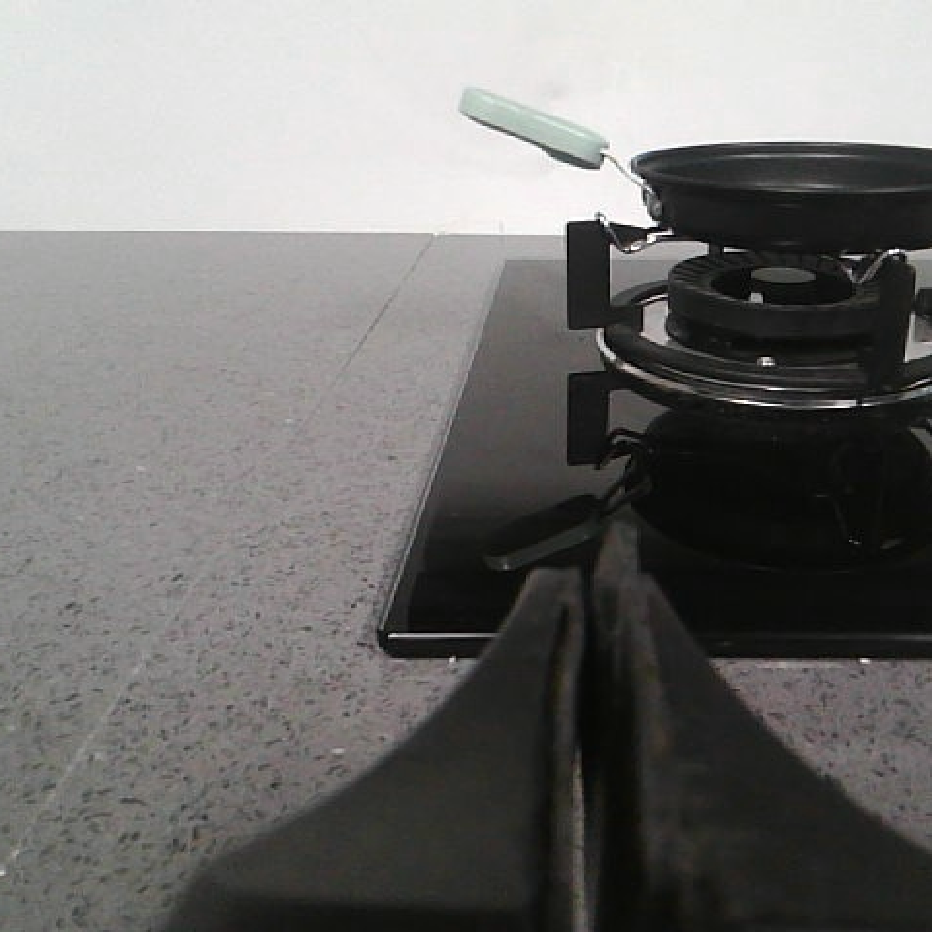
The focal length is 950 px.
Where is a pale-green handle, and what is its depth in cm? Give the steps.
Location: (534, 125)
Endpoints: (461, 102), (610, 158)
Size in the image = sqrt((610 - 461)**2 + (158 - 102)**2) = 159 px
Actual size ~ 6.6 cm
Depth = focal length * actual size / size in the image = 950 * 6.6 / 159 = 39.4 cm
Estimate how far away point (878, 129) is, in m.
0.692
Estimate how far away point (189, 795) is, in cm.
20.5
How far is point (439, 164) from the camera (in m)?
0.699
